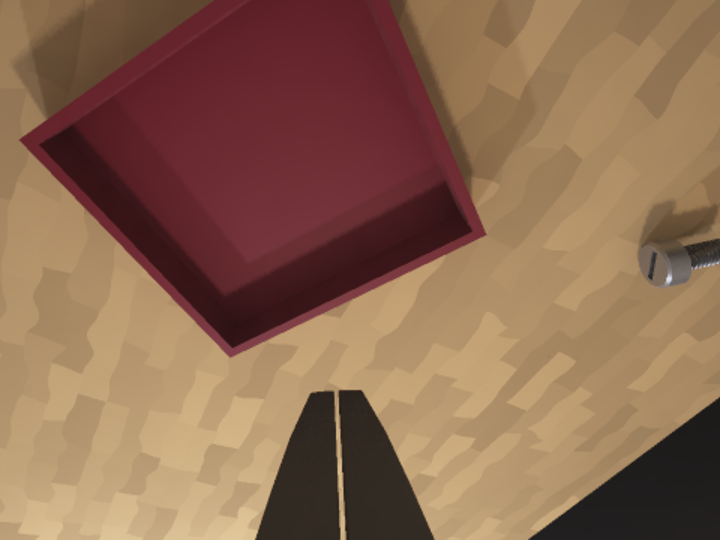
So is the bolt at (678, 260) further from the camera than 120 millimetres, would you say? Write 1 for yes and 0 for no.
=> 1
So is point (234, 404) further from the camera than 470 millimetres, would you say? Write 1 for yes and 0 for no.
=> 0
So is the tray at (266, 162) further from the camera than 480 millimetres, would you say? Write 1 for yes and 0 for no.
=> 0
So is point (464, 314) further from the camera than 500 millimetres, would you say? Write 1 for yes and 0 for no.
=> 0
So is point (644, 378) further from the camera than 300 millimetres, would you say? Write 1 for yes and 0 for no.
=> 1
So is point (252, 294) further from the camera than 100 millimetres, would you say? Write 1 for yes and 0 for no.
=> 1
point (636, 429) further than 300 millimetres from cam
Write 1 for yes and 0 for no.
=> 1
